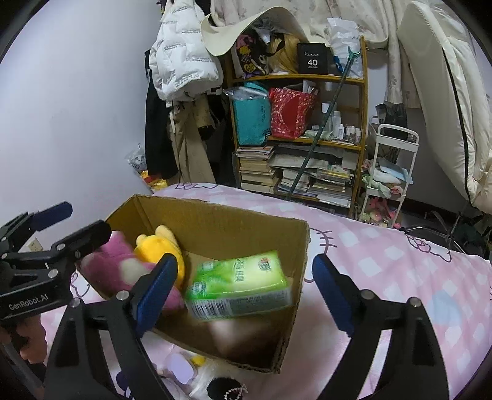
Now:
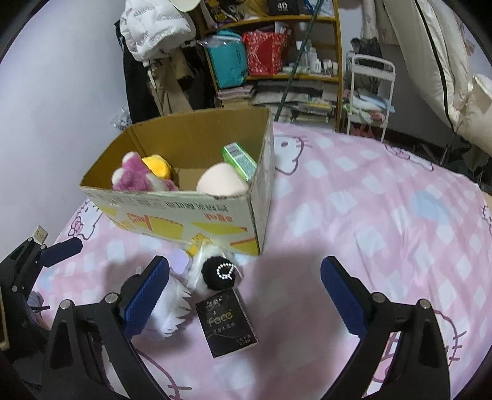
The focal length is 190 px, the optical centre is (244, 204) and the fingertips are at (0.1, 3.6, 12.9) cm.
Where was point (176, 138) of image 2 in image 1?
[189, 224]
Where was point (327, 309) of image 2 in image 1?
out of view
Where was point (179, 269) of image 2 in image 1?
[182, 379]
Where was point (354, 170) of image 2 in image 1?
[377, 275]
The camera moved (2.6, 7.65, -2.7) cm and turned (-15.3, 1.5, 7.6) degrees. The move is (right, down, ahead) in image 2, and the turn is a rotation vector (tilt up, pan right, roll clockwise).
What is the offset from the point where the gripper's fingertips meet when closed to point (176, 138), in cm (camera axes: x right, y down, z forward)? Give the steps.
Same point in image 1: (189, 224)
Lens distortion: too large to triangulate
Depth ~ 27.5 cm
Right of the camera ~ -10.8 cm
Down from the camera ~ -10.5 cm
Offset = (right, down, depth) - fingertips = (-10.8, -10.5, 27.5) - (0.1, 3.6, 12.9) = (-10.9, -14.1, 14.6) cm
Would closing now pinch that exact spot? no
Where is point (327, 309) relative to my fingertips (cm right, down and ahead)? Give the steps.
Same point in image 1: out of view, so can't triangulate
Depth ~ 16.1 cm
Right of the camera ~ 8.6 cm
Down from the camera ~ 10.9 cm
Offset = (right, down, depth) - fingertips = (8.6, 10.9, 16.1) - (0.1, 3.6, 12.9) = (8.5, 7.3, 3.2) cm
Would closing now pinch that exact spot? no
